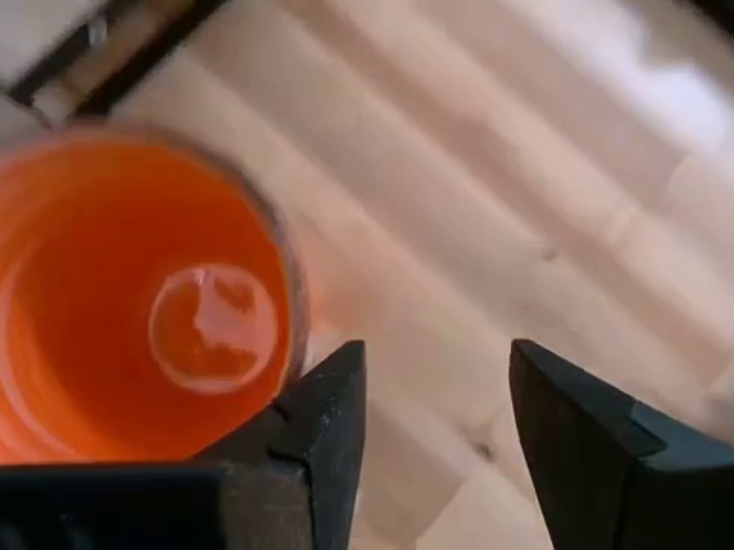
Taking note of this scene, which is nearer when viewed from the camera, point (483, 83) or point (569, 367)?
point (569, 367)

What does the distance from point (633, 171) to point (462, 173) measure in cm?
8.2

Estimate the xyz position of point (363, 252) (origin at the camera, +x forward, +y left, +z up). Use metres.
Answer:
(0.214, 0.001, 0.010)

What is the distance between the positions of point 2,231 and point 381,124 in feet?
0.493

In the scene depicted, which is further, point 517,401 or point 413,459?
point 413,459

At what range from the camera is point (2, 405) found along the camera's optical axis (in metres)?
0.114

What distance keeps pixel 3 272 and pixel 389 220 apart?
13.8 centimetres

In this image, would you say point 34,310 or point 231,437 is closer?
point 231,437

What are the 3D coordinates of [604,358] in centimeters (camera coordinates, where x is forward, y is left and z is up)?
(21.3, -10.6, -3.7)

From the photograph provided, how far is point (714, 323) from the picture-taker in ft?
0.704

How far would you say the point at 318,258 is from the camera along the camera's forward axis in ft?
0.697

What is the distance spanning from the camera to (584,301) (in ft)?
0.707

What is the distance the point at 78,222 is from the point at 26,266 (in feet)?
0.049

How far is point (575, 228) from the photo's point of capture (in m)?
0.219

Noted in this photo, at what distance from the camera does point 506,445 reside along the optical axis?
8.14 inches

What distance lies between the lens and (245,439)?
6.5 centimetres

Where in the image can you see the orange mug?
(83,297)

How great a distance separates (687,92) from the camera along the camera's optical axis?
0.753ft
